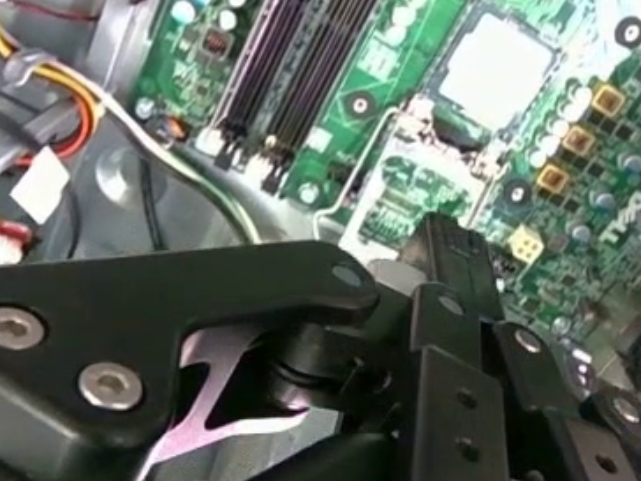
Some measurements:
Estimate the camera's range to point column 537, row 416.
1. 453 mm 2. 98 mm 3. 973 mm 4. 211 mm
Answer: 2
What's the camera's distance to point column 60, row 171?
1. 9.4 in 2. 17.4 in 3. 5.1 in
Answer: 1
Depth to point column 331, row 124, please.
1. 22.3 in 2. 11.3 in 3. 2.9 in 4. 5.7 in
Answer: 2
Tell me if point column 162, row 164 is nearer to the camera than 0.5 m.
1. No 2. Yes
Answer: 2
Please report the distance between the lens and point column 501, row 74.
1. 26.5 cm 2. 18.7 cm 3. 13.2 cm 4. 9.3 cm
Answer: 1
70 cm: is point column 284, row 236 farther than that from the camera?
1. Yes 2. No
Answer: 2
